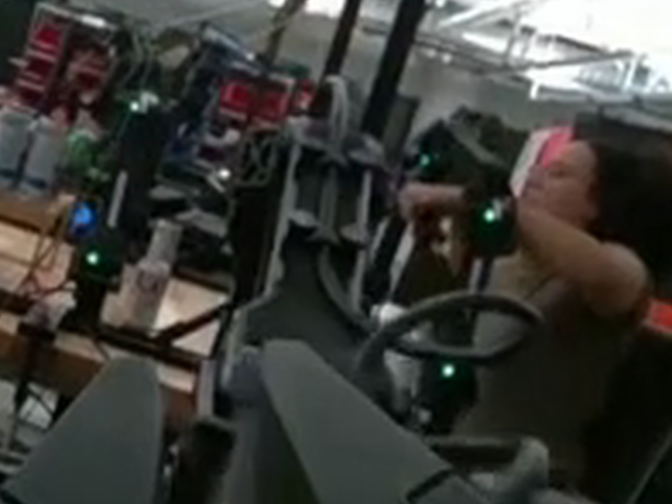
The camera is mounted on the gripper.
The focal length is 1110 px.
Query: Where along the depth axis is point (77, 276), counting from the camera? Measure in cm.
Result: 189.1 centimeters.
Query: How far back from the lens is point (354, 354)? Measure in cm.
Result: 46.8 centimeters.
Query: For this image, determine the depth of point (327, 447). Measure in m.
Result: 0.087 meters.
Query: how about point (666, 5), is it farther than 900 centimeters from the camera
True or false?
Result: False.
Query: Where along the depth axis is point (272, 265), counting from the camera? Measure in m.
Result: 0.498 meters.
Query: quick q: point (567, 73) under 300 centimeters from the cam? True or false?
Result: False.
